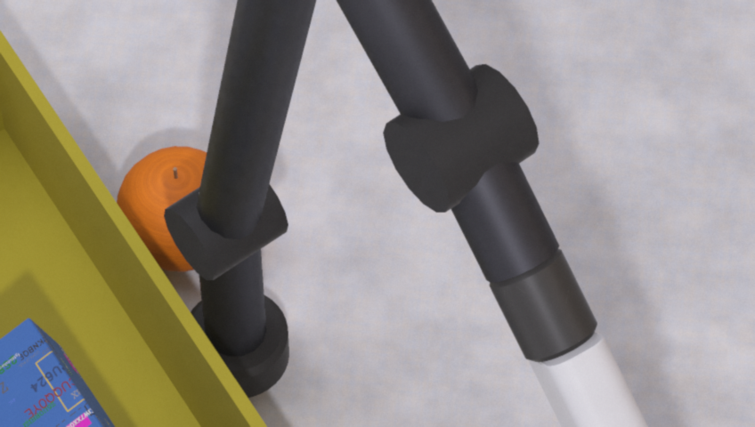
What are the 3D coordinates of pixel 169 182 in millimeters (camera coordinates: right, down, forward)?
(-136, -20, 1916)

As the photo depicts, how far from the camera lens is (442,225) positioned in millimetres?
1990

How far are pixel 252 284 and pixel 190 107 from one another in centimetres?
24.7

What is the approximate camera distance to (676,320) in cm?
194.9

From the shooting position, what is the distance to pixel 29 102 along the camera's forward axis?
1910mm

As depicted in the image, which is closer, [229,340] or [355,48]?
[229,340]

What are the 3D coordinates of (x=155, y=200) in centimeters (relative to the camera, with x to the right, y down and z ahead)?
(-14.5, -0.8, 191.4)

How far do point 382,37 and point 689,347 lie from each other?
23.83 inches

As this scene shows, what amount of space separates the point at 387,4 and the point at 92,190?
1.704 ft

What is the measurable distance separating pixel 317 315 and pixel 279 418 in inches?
3.20

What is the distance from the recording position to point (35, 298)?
6.418ft

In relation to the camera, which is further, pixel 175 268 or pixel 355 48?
pixel 355 48

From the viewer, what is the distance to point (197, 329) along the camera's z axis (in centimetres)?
180.8

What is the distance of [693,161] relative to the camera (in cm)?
201.7

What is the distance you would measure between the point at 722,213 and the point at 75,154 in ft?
1.459

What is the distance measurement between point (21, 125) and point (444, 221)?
0.292 metres

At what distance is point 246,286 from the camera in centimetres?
182.6

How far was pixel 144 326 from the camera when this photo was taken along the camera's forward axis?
1.915 m

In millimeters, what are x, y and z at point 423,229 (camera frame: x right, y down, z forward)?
(31, 11, 1988)

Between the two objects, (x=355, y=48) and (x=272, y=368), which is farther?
(x=355, y=48)

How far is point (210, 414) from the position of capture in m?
1.859
